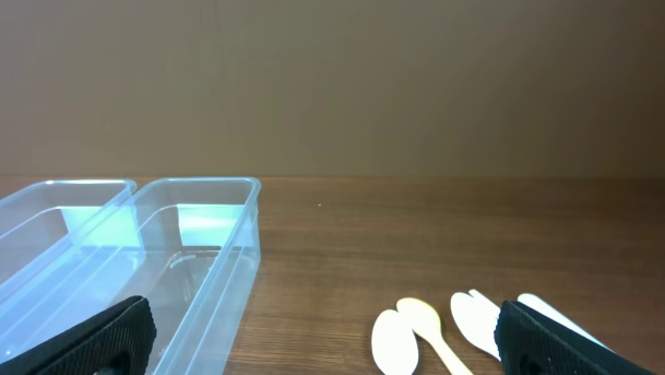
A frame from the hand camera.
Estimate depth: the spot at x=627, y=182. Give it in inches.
22.6 inches

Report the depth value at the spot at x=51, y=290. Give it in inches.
13.7 inches

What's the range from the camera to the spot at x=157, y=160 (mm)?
646 millimeters

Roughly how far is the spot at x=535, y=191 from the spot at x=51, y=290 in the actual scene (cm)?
64.1 centimeters

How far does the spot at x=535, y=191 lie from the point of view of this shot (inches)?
21.9 inches

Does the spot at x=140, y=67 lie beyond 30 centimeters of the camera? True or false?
true

